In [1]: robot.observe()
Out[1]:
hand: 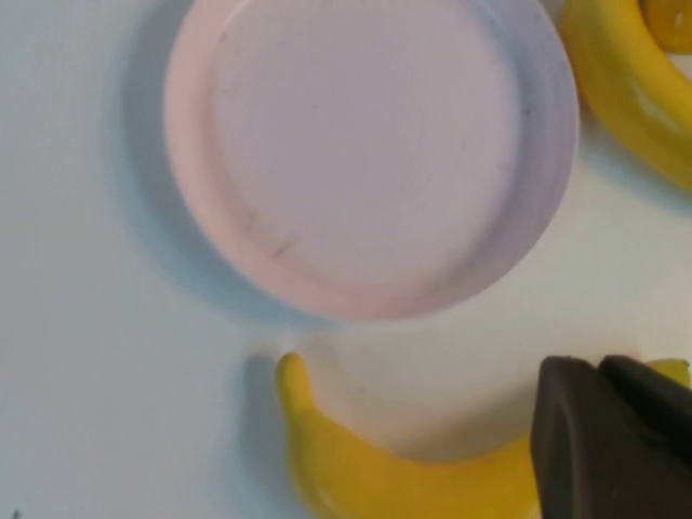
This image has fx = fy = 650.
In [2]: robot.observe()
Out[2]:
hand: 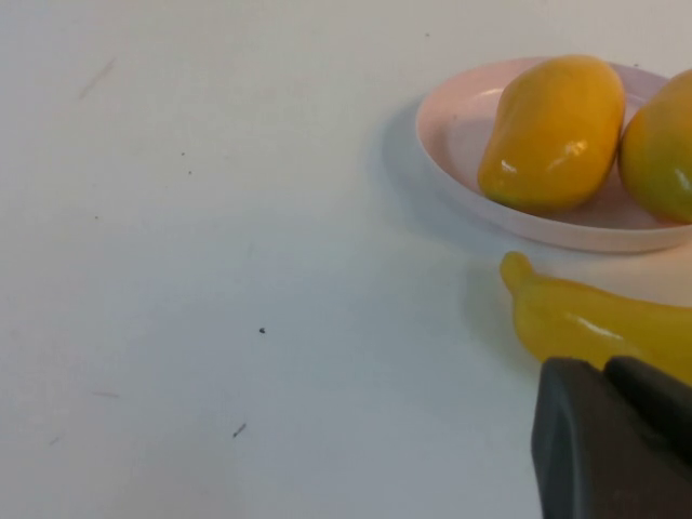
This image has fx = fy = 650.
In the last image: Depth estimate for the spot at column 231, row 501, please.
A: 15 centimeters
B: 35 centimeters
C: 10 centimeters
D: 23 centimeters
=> D
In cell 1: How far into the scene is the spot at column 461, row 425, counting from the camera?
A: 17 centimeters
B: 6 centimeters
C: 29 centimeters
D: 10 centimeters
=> C
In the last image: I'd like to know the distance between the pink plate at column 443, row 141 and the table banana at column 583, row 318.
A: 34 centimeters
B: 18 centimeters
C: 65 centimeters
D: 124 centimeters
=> B
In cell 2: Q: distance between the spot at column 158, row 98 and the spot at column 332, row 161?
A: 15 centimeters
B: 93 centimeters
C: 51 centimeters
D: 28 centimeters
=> A
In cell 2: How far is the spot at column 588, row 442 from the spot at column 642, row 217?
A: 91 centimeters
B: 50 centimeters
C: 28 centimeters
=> C
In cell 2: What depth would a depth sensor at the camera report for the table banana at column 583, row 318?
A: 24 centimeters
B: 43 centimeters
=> A
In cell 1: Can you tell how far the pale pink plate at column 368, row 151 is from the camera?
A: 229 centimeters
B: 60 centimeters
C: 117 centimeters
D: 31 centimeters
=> D
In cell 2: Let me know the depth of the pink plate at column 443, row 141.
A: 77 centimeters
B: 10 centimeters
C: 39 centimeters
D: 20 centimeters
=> C
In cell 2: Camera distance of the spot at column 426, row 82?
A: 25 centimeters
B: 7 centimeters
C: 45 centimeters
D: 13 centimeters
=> C
